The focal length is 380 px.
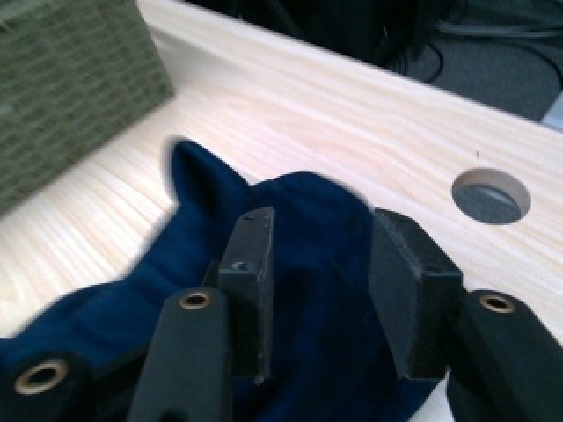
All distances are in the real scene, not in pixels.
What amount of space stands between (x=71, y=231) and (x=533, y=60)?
62.35 inches

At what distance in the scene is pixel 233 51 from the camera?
413 mm

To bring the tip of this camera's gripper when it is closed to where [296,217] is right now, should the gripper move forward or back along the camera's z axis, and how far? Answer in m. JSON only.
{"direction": "forward", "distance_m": 0.151}

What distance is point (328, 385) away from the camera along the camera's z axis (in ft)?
0.636

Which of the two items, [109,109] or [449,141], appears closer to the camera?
[449,141]

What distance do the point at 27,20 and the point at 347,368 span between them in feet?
1.003

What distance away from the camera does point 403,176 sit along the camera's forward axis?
28.2 cm

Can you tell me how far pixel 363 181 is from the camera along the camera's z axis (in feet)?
0.931

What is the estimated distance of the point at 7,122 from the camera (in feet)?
0.932

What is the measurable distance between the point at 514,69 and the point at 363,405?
1.501 metres

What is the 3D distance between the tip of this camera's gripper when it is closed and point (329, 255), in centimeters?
13.2

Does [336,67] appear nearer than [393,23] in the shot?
Yes

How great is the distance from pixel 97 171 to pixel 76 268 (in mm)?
96

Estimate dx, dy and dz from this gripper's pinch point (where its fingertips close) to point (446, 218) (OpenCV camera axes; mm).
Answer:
(101, -3, 143)

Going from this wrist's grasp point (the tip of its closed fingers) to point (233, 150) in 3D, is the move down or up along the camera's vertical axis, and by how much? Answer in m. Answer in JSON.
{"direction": "up", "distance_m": 0.060}

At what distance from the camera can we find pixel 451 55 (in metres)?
1.423

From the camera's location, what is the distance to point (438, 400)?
7.65 inches

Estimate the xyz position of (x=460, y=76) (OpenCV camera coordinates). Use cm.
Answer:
(63.3, -47.7, 134.4)

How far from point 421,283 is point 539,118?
54.37 inches

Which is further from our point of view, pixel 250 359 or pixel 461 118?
pixel 461 118

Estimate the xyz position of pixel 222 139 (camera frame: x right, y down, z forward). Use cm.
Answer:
(-5.1, -6.2, 33.3)

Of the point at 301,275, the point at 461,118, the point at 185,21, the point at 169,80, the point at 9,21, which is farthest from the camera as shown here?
the point at 185,21

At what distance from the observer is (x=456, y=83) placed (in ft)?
4.350

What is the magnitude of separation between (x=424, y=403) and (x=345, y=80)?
0.275 meters

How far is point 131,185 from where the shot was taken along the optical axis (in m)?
0.317

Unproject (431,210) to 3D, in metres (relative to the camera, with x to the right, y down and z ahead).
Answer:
(0.103, -0.001, 0.261)

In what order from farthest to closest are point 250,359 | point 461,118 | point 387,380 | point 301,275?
point 461,118, point 301,275, point 387,380, point 250,359
